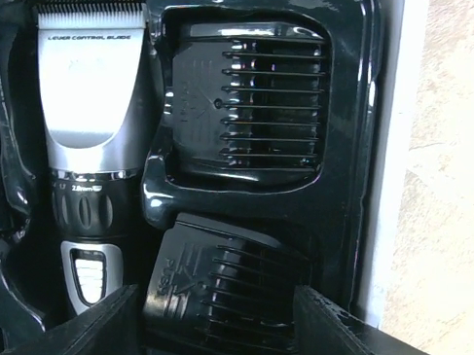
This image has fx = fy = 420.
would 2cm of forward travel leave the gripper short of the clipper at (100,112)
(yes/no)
yes
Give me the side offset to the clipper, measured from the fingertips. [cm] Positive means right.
-4
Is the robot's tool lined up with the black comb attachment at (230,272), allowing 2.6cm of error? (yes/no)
yes
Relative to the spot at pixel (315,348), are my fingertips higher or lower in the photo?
higher
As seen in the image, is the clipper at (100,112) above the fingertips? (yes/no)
yes
